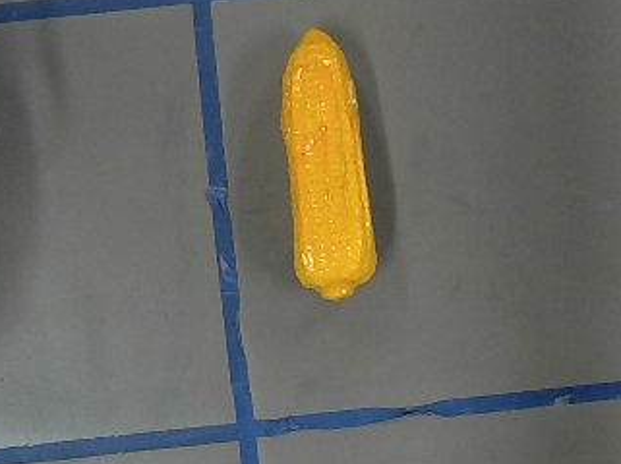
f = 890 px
Q: What does the corn at pixel (335, 244) measure across?
A: 1.5 in
Q: What's the overall length of the corn at pixel (335, 244)?
A: 5.5 in
